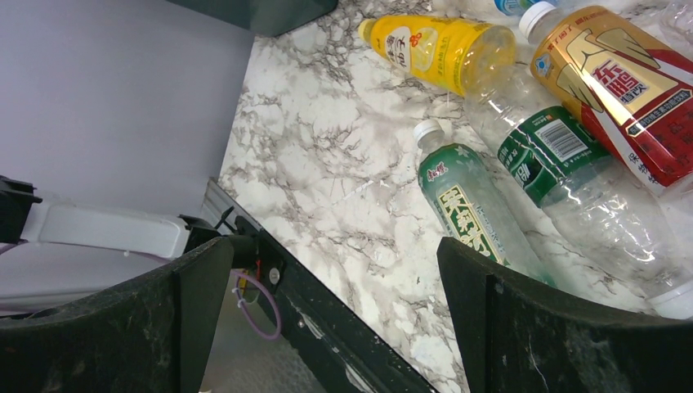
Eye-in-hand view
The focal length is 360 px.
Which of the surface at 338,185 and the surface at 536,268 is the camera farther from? The surface at 338,185
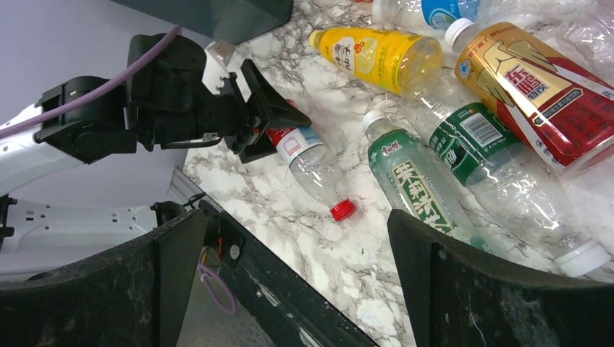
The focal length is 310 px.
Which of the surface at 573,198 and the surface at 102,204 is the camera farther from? The surface at 102,204
